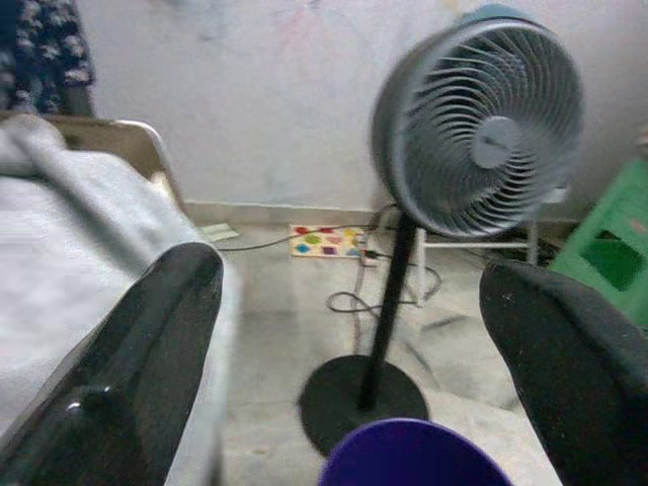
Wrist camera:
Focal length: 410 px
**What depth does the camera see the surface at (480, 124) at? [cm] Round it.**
49 cm

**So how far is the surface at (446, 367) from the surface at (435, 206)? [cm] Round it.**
70 cm

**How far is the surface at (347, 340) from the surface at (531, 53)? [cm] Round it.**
83 cm

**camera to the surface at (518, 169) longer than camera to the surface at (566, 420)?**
yes

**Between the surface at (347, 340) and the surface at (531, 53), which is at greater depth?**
the surface at (347, 340)

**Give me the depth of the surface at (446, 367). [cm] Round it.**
109 cm

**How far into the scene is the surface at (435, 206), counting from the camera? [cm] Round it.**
53 cm

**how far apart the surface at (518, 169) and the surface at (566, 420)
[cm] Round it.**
52 cm

